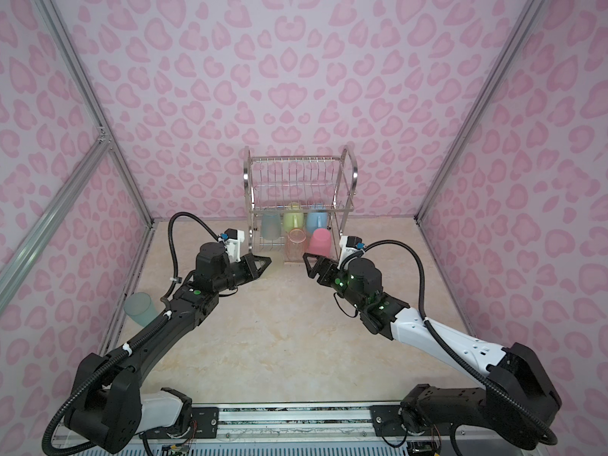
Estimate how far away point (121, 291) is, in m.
1.066
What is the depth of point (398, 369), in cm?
84.1
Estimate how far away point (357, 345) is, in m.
0.883
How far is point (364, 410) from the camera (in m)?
0.777
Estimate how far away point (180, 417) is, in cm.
64.6
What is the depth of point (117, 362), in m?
0.434
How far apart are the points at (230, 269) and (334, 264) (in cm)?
25.7
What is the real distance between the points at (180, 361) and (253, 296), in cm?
30.8
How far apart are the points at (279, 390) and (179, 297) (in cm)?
42.9
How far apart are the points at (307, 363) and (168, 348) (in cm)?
47.2
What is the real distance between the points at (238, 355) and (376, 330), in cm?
44.5
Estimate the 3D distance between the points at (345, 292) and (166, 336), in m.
0.407
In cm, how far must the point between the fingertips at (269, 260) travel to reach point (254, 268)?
9.1
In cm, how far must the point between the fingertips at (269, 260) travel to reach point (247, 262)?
11.0
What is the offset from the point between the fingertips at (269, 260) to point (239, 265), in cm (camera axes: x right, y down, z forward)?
-7.7, 0.8, -8.0
